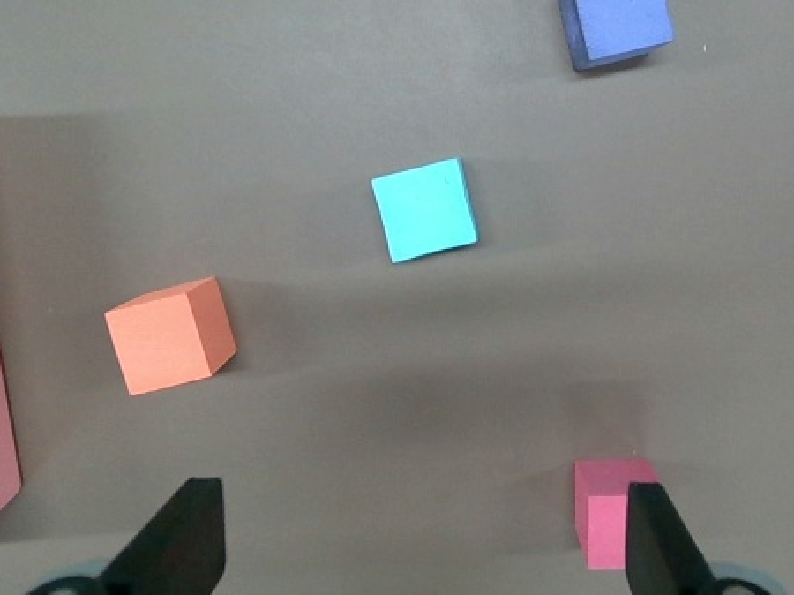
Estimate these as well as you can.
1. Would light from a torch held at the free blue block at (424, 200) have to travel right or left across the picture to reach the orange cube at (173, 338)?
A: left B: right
A: left
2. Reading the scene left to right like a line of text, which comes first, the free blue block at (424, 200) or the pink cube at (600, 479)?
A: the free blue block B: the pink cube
A: the free blue block
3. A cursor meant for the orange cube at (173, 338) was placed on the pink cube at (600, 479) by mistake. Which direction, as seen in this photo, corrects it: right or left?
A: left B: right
A: left
